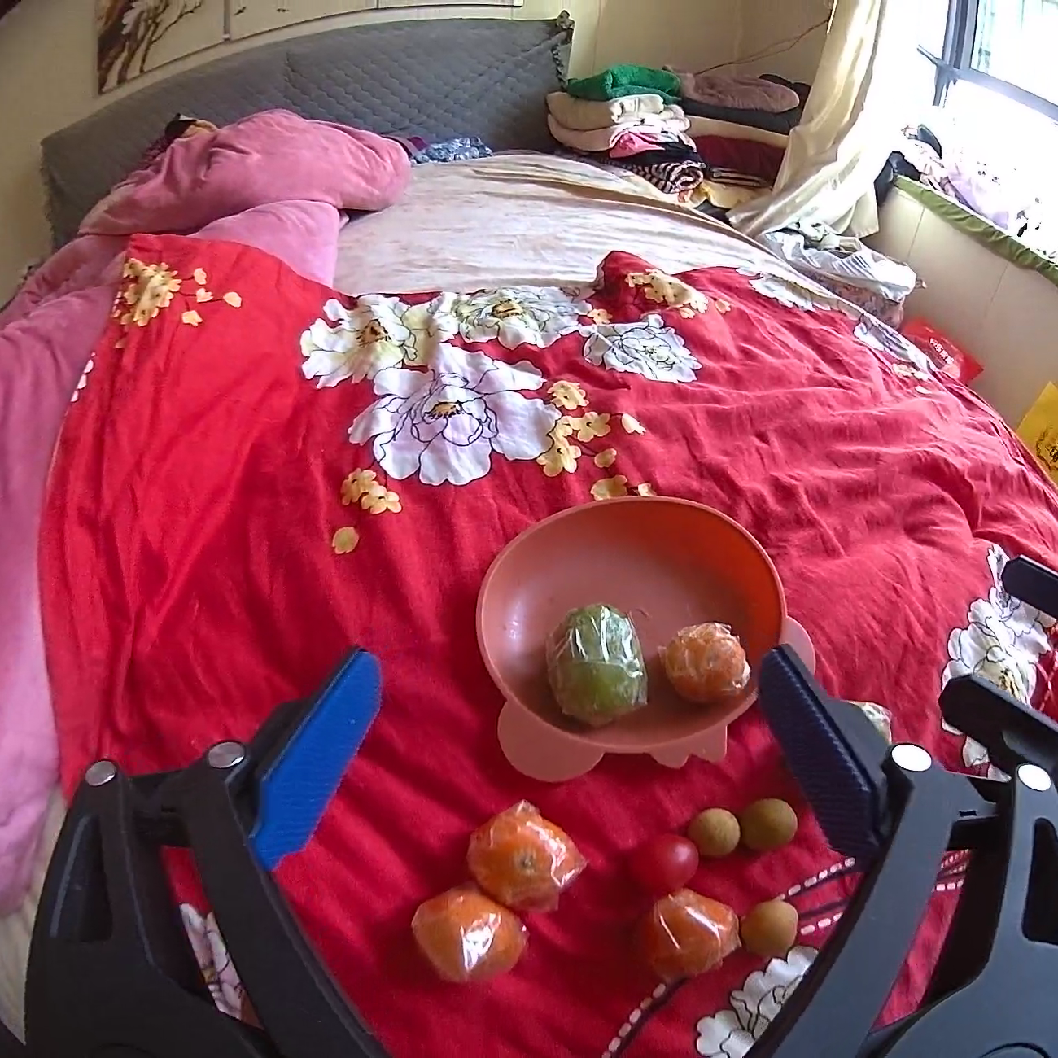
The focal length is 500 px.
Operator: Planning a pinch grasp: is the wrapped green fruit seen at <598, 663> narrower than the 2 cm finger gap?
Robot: no
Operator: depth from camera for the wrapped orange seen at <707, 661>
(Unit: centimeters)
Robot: 21.6 cm
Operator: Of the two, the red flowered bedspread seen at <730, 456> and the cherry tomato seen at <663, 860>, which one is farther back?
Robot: the red flowered bedspread
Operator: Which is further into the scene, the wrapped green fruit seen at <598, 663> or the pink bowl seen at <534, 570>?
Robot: the pink bowl
